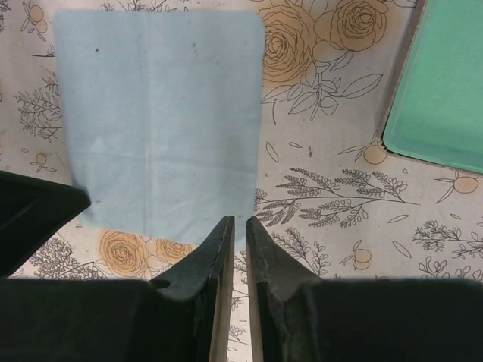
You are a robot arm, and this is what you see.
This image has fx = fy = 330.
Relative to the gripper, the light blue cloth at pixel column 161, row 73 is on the left.
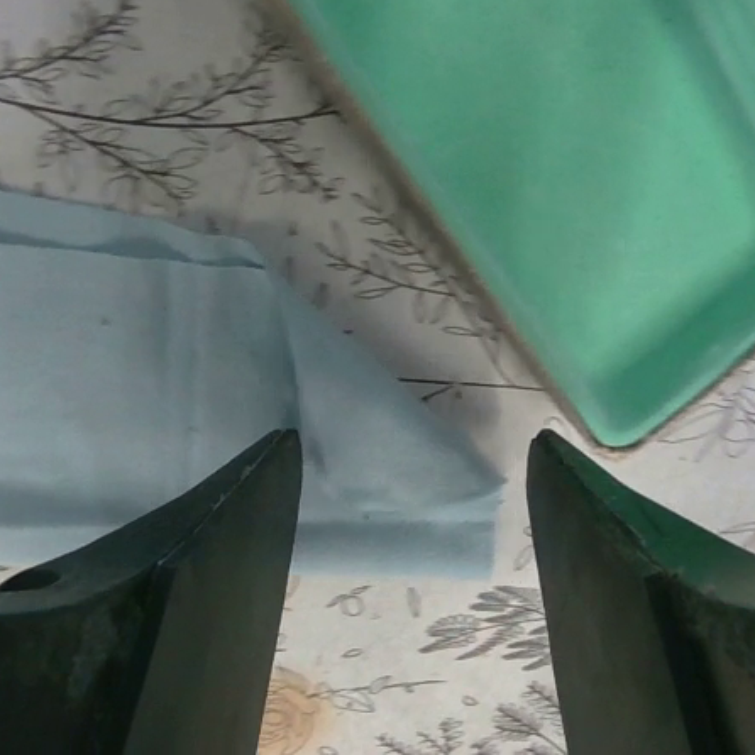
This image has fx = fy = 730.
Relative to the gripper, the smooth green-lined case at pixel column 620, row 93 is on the right.
